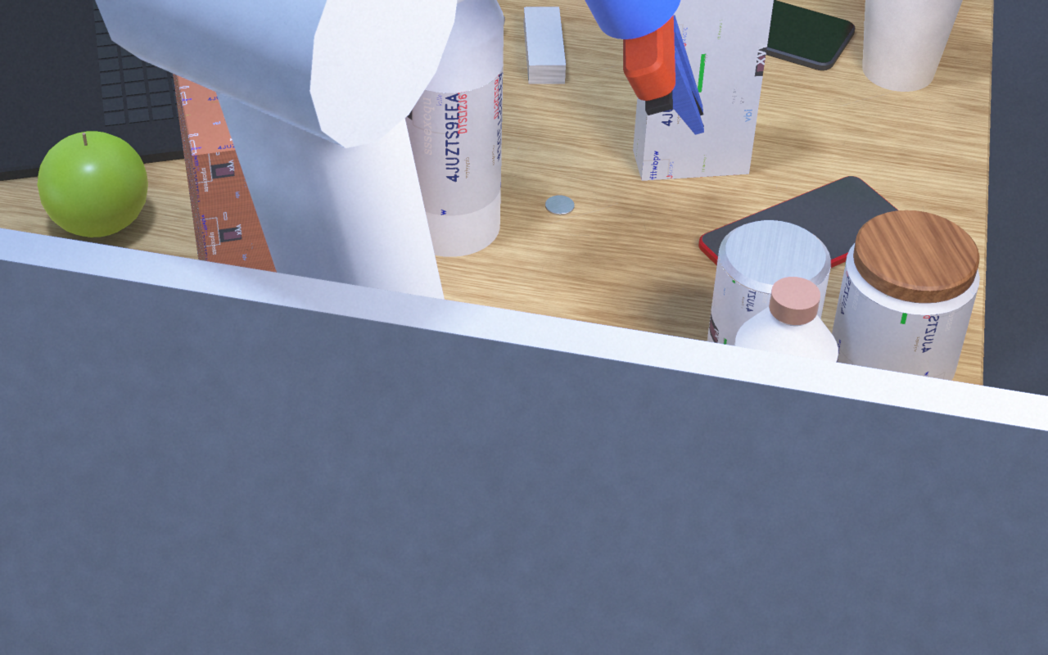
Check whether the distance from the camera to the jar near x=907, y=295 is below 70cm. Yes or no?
No
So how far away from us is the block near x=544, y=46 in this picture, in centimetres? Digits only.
149
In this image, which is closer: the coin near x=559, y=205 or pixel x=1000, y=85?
coin near x=559, y=205
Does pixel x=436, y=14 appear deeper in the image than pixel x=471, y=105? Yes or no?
No
